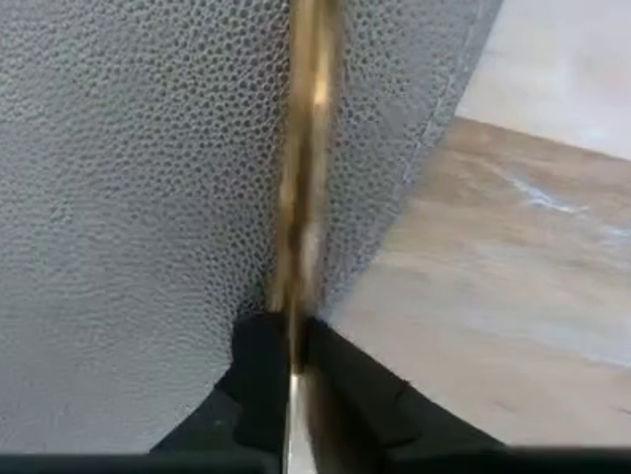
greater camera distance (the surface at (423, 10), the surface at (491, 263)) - the surface at (491, 263)
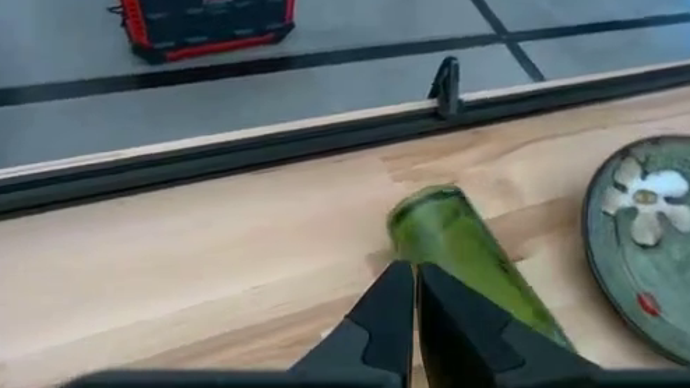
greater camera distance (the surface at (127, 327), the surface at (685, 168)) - the surface at (685, 168)
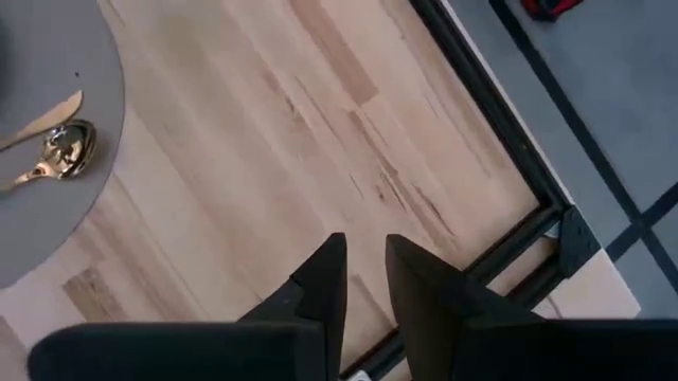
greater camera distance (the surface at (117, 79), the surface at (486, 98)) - the surface at (486, 98)
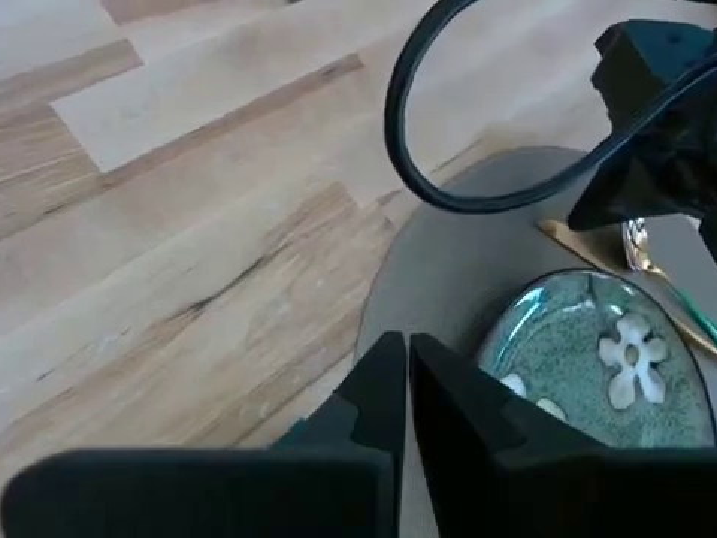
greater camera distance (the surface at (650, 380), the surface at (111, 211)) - the surface at (650, 380)
